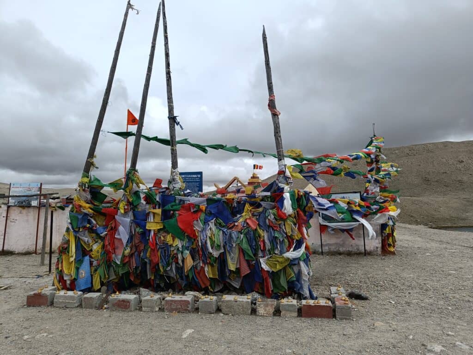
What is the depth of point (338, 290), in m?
6.29
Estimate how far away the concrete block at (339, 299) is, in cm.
583.2
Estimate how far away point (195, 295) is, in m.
6.25
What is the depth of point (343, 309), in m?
5.31
